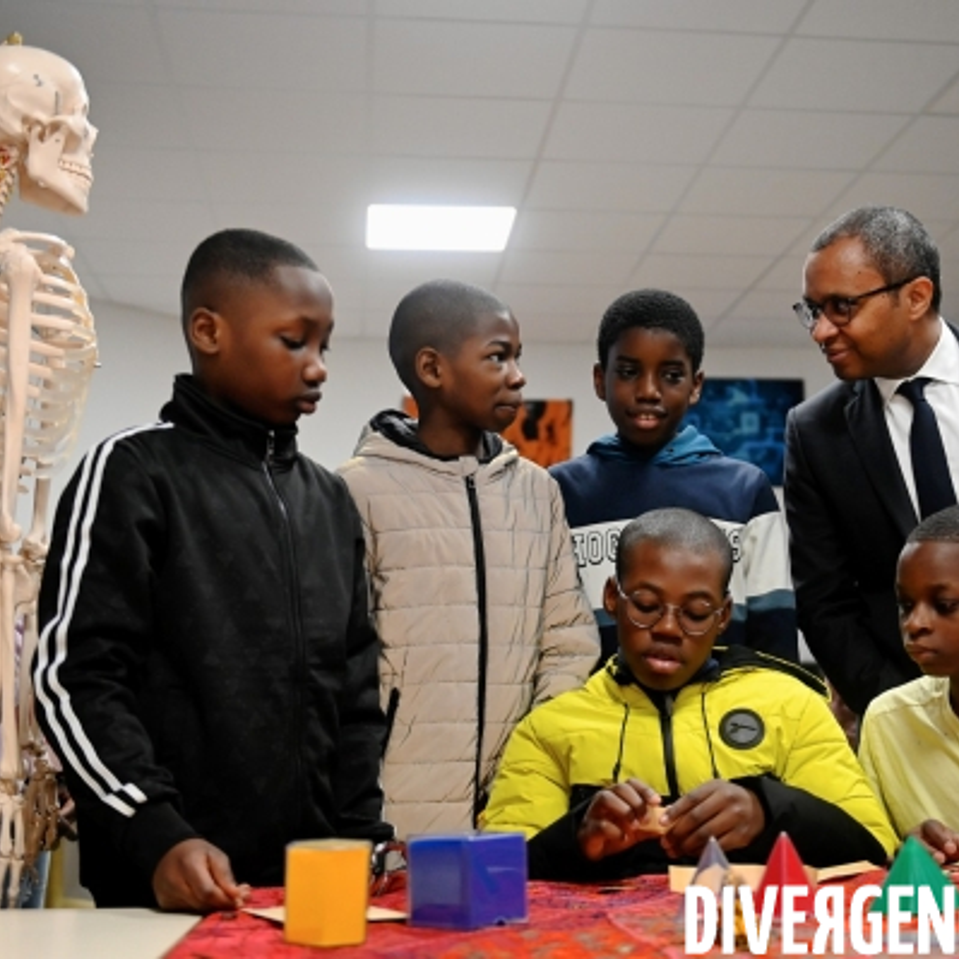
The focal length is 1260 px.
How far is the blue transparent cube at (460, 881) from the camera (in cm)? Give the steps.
Edges: (408, 881), (527, 881)
Real span ≈ 10.8 cm
Span in the image = 527 − 408 = 119 px
Distance = focal length × real span ÷ span in the image = 1260 × 10.8 ÷ 119 = 114.4 cm
